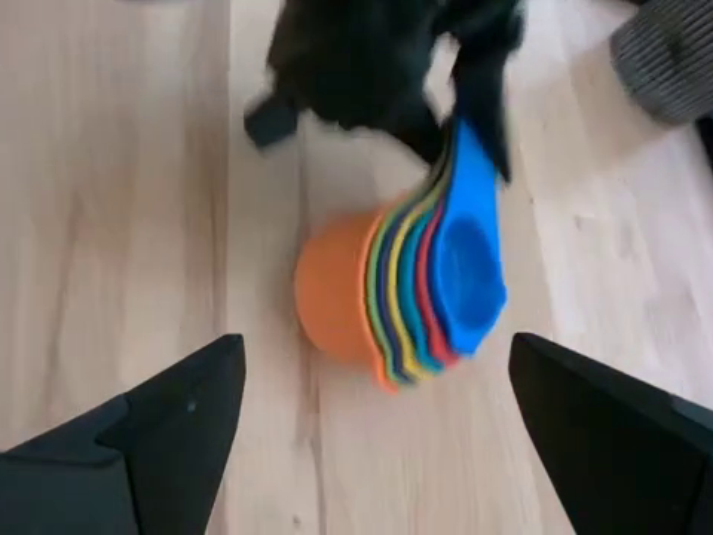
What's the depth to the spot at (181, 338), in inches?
8.7 inches
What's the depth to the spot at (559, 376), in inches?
3.5 inches
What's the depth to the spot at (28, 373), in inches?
7.3 inches
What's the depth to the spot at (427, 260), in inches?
8.2 inches
